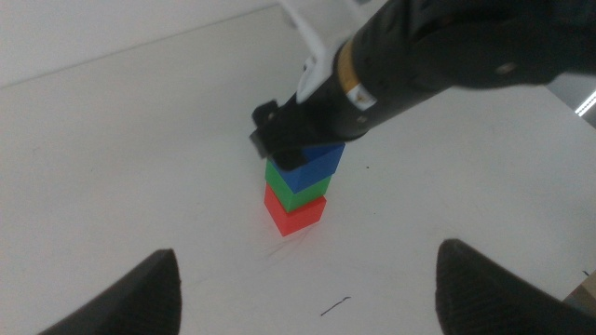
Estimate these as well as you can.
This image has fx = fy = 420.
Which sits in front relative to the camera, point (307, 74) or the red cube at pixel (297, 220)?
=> It's point (307, 74).
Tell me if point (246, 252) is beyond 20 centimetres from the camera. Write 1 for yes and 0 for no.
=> 1
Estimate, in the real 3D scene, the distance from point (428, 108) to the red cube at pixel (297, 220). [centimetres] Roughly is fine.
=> Close to 30 centimetres.
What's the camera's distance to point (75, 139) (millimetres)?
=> Estimated at 551 millimetres.
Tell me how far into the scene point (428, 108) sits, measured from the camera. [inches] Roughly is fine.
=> It's about 25 inches away.
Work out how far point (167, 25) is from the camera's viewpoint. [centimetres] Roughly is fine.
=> Around 64 centimetres.
